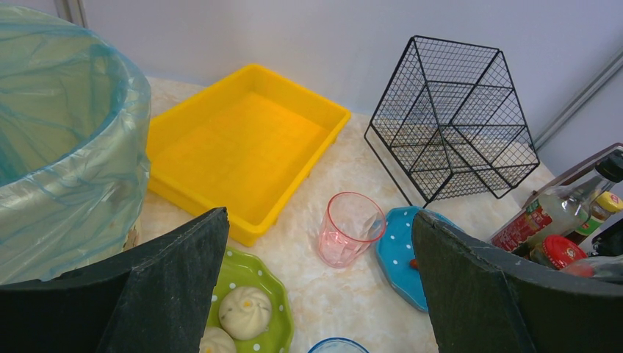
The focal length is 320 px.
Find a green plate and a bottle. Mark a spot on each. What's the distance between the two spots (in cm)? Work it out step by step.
Green plate: at (245, 271), depth ≈ 41.1 cm
Bottle: at (555, 215), depth ≈ 43.8 cm
Difference in the image plane ≈ 43.0 cm
Depth difference = 43.8 - 41.1 = 2.7 cm
Distance = sqrt(difference in the image plane^2 + depth difference^2) = sqrt(43.0^2 + 2.7^2) = 43.1 cm
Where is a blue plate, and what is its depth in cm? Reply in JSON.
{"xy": [394, 245], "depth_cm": 51.5}
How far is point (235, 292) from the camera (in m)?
0.36
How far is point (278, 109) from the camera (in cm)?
70.1
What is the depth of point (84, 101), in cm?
31.3
